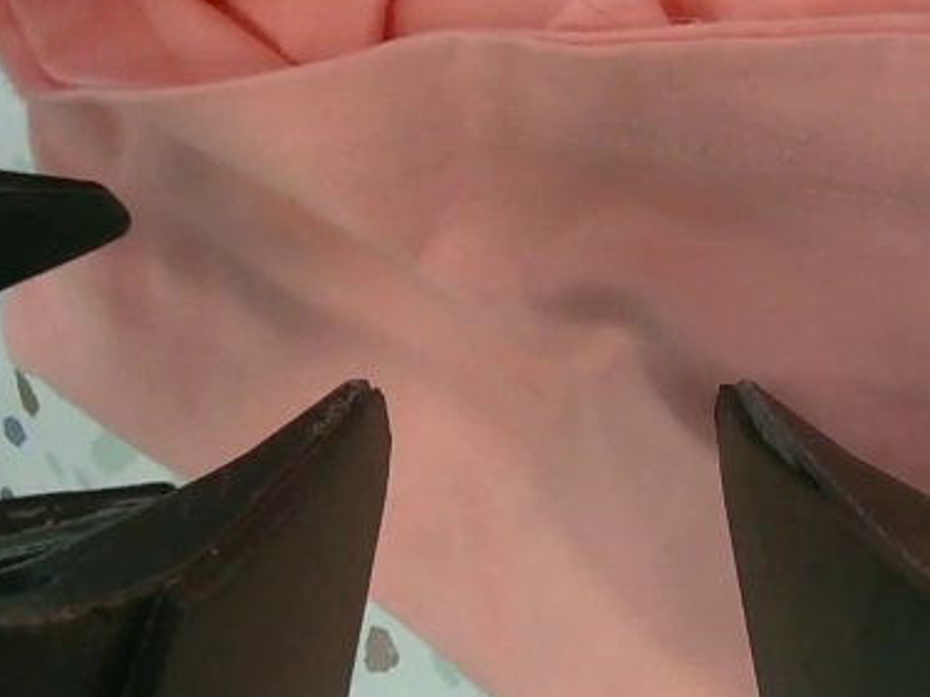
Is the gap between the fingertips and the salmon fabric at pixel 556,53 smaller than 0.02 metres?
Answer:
No.
